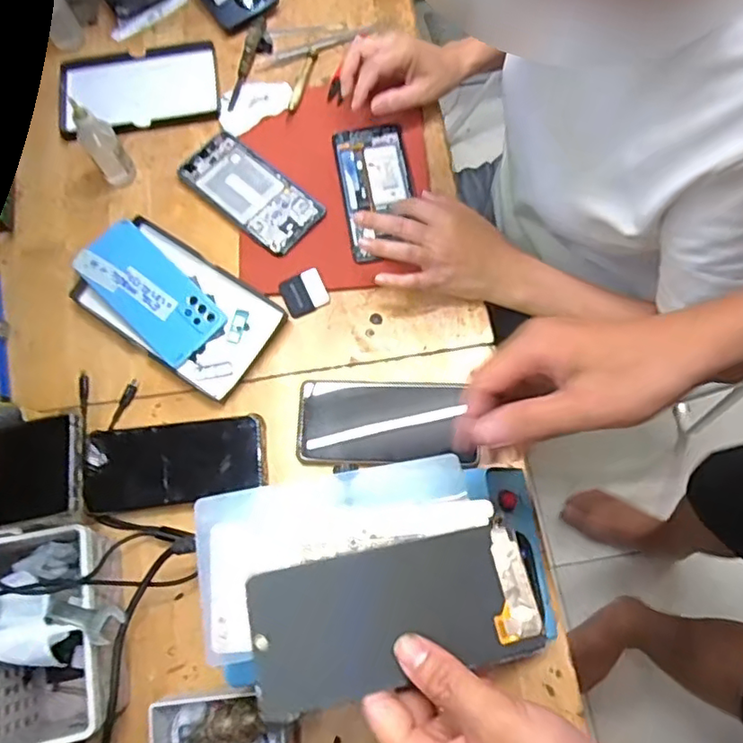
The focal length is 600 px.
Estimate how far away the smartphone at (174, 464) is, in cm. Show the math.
Edge pixels: (83, 475), (264, 456)
Real size across the view ≈ 16.6 cm
Size in pixels = √((264 - 83)² + (475 - 456)²) = 182 px
Distance = focal length · real size / size in pixels = 600 · 16.6 / 182 = 54.7 cm
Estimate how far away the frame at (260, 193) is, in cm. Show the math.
Edge pixels: (197, 150), (304, 236)
Real size across the view ≈ 14.5 cm
Size in pixels = √((304 - 197)² + (236 - 150)²) = 137 px
Distance = focal length · real size / size in pixels = 600 · 14.5 / 137 = 63.5 cm
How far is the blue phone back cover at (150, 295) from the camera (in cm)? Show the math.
Edge pixels: (98, 237), (202, 347)
Real size across the view ≈ 15.2 cm
Size in pixels = √((202 - 98)² + (347 - 237)²) = 151 px
Distance = focal length · real size / size in pixels = 600 · 15.2 / 151 = 60.4 cm
